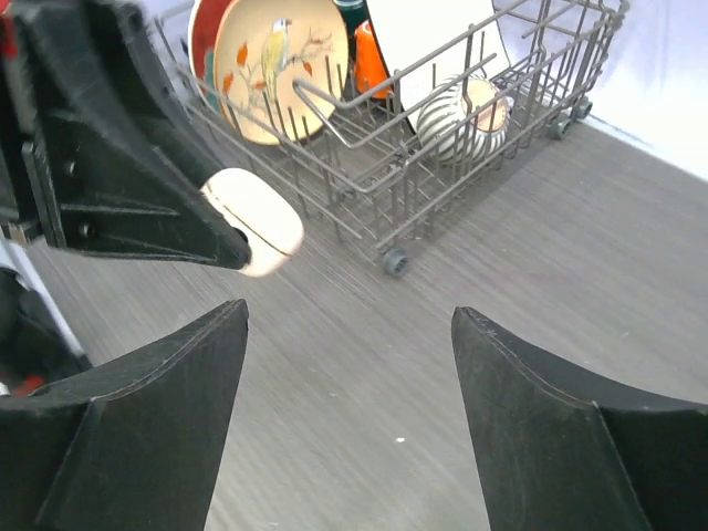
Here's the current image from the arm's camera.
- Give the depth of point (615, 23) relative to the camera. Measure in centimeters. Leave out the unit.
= 50.7
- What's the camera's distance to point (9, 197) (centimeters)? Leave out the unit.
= 17.7
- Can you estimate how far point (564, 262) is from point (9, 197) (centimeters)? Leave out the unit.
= 50.3
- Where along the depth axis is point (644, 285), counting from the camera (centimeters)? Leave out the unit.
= 47.5
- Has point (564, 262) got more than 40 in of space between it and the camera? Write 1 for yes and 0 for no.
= 0
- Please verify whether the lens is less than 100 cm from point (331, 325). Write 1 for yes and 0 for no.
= 1
